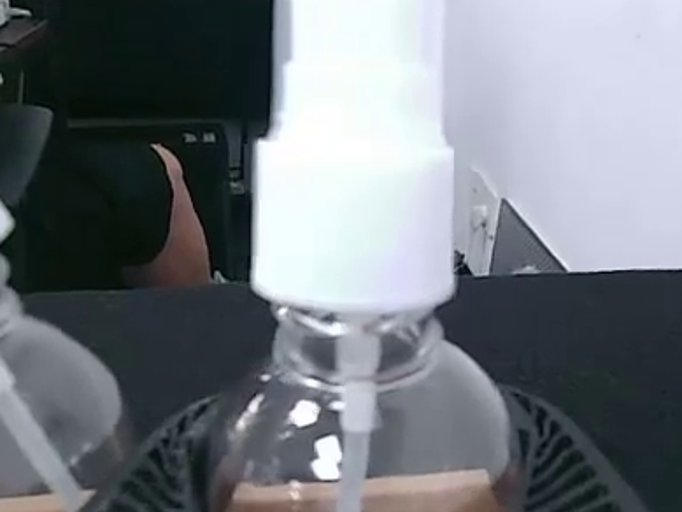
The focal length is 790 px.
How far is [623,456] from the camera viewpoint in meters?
0.21

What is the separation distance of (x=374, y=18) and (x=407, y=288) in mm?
31

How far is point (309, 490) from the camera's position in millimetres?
102

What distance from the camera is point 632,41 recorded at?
0.86 metres

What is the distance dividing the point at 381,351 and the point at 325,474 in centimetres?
1.7

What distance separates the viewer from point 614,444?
21.2cm

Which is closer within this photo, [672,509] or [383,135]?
[383,135]

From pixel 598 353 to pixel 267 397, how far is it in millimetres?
167

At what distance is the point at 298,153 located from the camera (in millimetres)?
91

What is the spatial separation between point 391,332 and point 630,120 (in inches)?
33.68

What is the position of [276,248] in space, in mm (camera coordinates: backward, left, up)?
(-95, 8, 1)

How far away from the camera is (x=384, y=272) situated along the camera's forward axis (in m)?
0.09

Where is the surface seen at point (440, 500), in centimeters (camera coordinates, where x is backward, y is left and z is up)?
(-10.2, -1.3, -3.2)

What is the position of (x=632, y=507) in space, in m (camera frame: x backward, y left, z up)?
(-0.093, -0.035, -0.030)

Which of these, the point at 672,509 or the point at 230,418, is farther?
the point at 672,509

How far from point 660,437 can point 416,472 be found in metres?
0.14

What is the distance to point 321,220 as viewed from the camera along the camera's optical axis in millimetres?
91

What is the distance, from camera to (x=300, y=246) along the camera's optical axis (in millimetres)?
93

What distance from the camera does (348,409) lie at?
10.1cm
